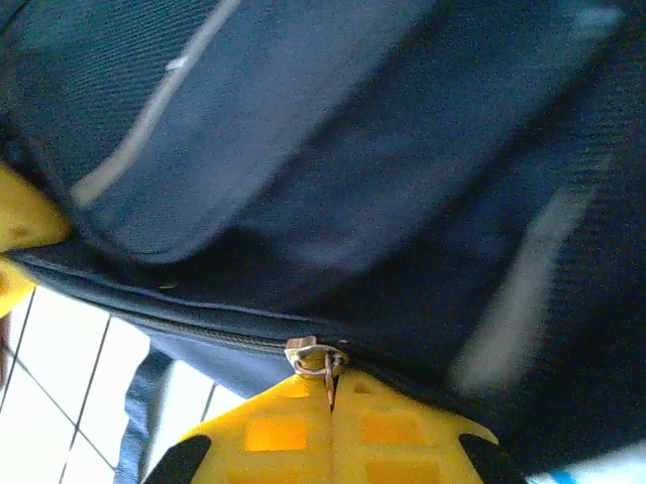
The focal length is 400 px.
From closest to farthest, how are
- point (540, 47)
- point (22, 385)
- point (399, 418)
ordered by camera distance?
point (399, 418), point (540, 47), point (22, 385)

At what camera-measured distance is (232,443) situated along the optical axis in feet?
0.204

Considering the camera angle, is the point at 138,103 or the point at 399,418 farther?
the point at 138,103

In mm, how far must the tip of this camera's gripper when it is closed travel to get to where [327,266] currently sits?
32

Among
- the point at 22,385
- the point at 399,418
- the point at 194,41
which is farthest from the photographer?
the point at 22,385

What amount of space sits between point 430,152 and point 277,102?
47 mm

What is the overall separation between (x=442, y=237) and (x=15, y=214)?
14.4 centimetres

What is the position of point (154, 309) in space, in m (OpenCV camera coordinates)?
(-0.045, 0.017, 0.106)

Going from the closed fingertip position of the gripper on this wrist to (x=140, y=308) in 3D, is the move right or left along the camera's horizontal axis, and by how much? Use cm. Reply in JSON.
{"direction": "left", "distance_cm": 5.2}

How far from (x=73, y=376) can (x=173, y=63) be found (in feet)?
0.796

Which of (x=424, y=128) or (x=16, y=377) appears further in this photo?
(x=16, y=377)

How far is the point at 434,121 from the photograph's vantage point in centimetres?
10.3

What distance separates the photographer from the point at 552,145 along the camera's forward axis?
97mm

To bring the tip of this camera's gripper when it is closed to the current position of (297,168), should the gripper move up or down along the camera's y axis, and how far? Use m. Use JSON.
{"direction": "up", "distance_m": 0.058}

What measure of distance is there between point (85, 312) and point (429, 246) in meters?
0.259

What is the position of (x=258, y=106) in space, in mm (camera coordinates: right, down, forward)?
(-19, -42, 120)

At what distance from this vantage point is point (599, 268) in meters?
0.087

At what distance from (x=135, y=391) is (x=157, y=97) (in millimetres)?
183

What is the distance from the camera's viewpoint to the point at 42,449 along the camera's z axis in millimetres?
288

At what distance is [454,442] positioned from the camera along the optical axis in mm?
60

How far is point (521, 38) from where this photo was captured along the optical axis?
96 millimetres

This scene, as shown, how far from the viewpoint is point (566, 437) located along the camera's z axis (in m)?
0.083

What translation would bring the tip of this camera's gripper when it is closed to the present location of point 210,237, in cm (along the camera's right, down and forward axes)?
(-3.8, -3.7, 3.6)

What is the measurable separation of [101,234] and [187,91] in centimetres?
6.1

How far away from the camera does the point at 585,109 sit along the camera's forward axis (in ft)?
0.308

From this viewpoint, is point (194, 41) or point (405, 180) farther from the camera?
point (194, 41)

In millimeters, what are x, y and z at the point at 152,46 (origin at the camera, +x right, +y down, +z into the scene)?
(-60, -71, 140)
